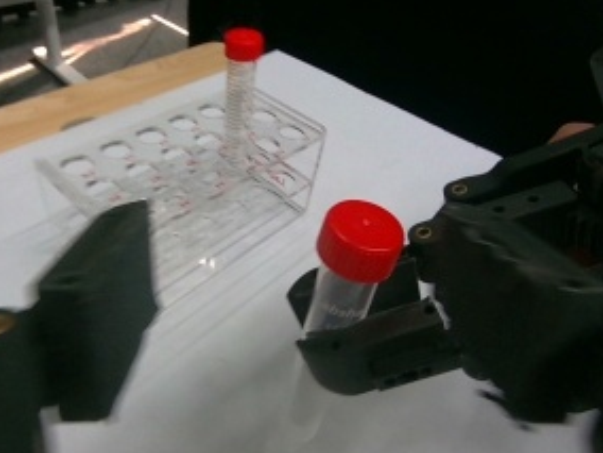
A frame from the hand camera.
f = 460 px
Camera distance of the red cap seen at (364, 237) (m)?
0.113 metres

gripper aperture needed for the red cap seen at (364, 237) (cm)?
1.9 centimetres

